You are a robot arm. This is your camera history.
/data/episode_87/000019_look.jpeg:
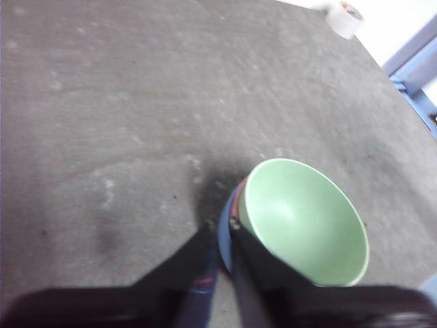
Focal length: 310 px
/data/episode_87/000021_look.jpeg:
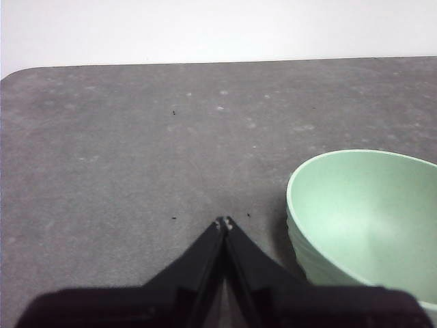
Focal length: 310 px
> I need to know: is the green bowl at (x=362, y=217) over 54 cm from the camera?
Nope.
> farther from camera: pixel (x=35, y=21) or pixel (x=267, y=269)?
Pixel (x=35, y=21) is further away.
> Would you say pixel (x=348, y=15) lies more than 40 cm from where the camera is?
Yep.
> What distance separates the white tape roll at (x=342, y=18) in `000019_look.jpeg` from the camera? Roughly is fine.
That's 98 cm.
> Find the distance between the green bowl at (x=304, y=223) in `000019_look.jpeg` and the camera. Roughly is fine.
The camera is 40 cm from the green bowl at (x=304, y=223) in `000019_look.jpeg`.
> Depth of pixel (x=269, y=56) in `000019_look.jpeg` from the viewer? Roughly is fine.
I'd estimate 72 cm.
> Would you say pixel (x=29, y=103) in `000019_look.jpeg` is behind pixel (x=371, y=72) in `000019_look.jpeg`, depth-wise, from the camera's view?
Nope.
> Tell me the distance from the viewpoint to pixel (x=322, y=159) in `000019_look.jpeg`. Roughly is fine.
Close to 59 cm.
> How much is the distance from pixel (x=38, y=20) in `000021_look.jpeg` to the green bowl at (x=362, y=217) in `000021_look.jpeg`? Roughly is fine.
I get 74 cm.
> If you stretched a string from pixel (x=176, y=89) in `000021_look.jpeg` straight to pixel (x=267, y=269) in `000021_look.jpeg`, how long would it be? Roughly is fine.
approx 56 cm
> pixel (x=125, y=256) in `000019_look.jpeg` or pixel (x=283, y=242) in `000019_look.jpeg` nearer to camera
Pixel (x=125, y=256) in `000019_look.jpeg` is nearer.
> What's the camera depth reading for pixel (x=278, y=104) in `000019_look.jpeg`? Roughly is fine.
Roughly 63 cm.
